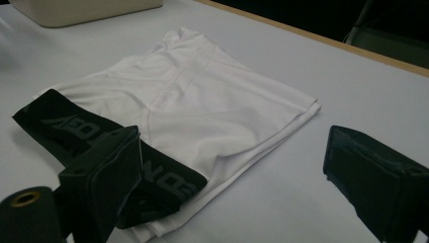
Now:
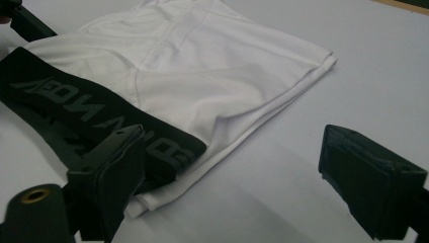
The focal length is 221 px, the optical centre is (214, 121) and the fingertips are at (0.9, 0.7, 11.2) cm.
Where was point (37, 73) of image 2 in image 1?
[64, 111]
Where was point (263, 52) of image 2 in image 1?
[258, 97]
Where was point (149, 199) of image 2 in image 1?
[157, 227]
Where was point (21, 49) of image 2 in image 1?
[52, 90]
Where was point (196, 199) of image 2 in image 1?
[197, 228]
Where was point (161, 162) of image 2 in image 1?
[169, 194]
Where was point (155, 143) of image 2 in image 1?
[164, 177]
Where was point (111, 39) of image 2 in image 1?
[127, 82]
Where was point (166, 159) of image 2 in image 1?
[173, 192]
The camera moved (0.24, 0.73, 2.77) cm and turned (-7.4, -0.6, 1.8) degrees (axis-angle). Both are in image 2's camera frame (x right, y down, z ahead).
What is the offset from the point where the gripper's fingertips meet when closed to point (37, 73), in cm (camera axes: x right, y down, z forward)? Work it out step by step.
Match in image 1: (64, 111)
Lens distortion: small
Without the rotation = (64, 111) rotated by (7.4, 0.6, -1.8) degrees = (65, 87)
Parallax in x = 65 - 37 = 28 px
Pixels from centre = 65 - 214 = -149 px
Depth = (focal length * move right - pixels from centre * move ahead) / parallax = (221 * 0.24 - (-149) * 2.77) / 28 = (53.04 - (-412.73)) / 28 = 465.77 / 28 = 16.6 cm
Right of the camera = (x - centre x) * depth / focal length = (37 - 214) * 16.6 / 221 = -13.3 cm
Down from the camera = (y - centre y) * depth / focal length = (73 - 121) * 16.6 / 221 = -3.6 cm
From the fingertips = (right, down, depth) - fingertips = (-13.3, -3.6, 16.6) - (0.9, 0.7, 11.2) = (-14.2, -4.3, 5.4) cm
Between the fingers? no
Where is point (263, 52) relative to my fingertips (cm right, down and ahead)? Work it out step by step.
Match in image 1: (258, 97)
Lens distortion: small
Without the rotation = (258, 97) rotated by (7.4, 0.6, -1.8) degrees = (260, 66)
Parallax in y = 66 - 52 = 14 px
Pixels from centre = 66 - 121 = -55 px
Depth = (focal length * move down - pixels from centre * move ahead) / parallax = (221 * 0.73 - (-55) * 2.77) / 14 = (161.33 - (-152.35)) / 14 = 313.68 / 14 = 22.4 cm
Right of the camera = (x - centre x) * depth / focal length = (263 - 214) * 22.4 / 221 = 5.0 cm
Down from the camera = (y - centre y) * depth / focal length = (52 - 121) * 22.4 / 221 = -7.0 cm
From the fingertips = (right, down, depth) - fingertips = (5.0, -7.0, 22.4) - (0.9, 0.7, 11.2) = (4.1, -7.7, 11.2) cm
Between the fingers? no
